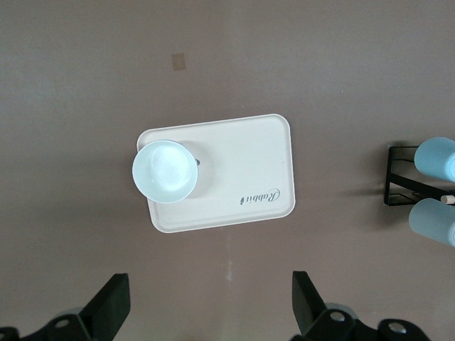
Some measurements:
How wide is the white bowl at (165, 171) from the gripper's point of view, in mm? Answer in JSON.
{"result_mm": 120}
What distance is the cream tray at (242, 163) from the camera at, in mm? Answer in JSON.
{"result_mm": 573}
